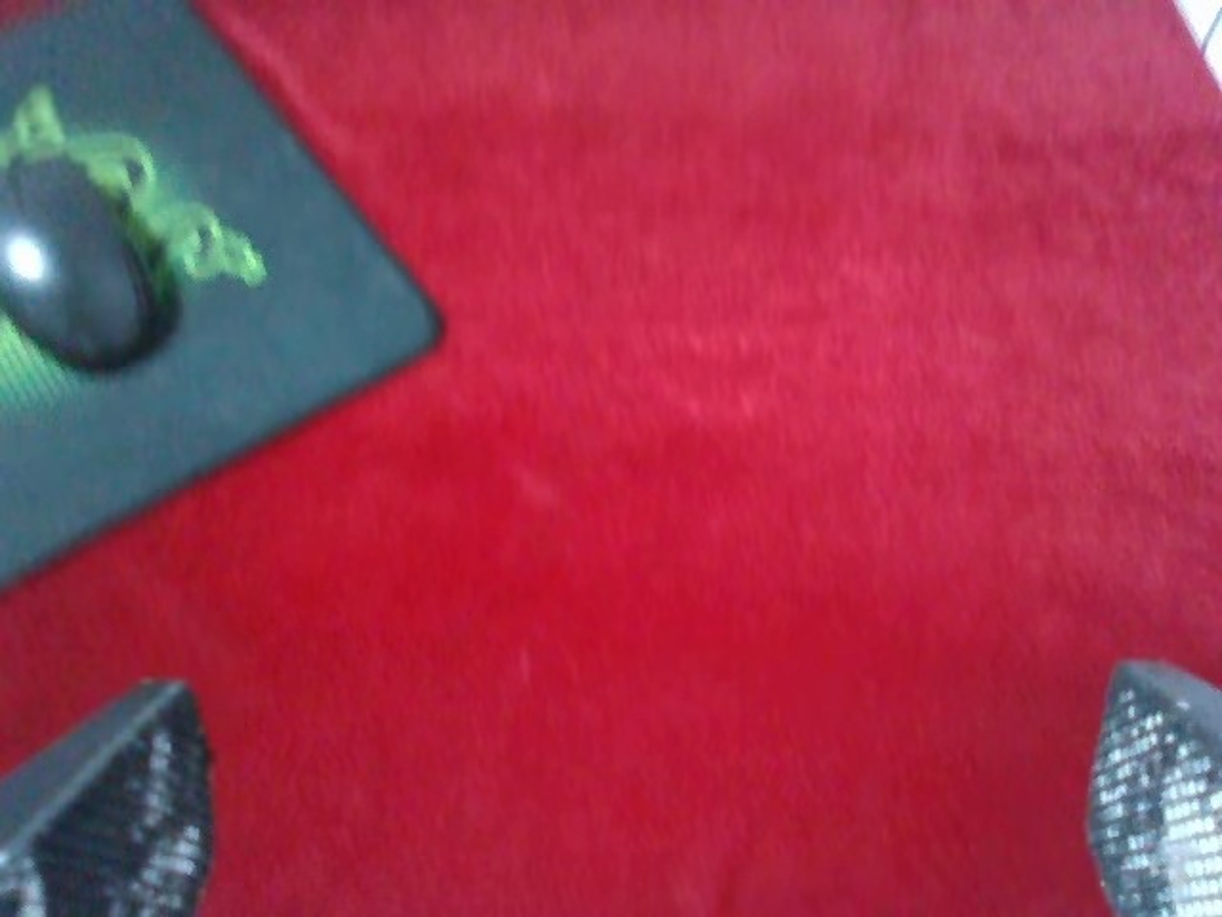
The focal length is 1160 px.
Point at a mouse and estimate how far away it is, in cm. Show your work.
Position in the image: (83, 295)
Opposite edges: (86, 172), (86, 369)
Apparent span = 369 - 172 = 197 px
True span ≈ 8.0 cm
Depth = focal length · true span / apparent span = 1160 · 8.0 / 197 = 47.1 cm
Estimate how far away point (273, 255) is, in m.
0.482
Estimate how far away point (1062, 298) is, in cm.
47.0
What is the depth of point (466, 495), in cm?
42.5
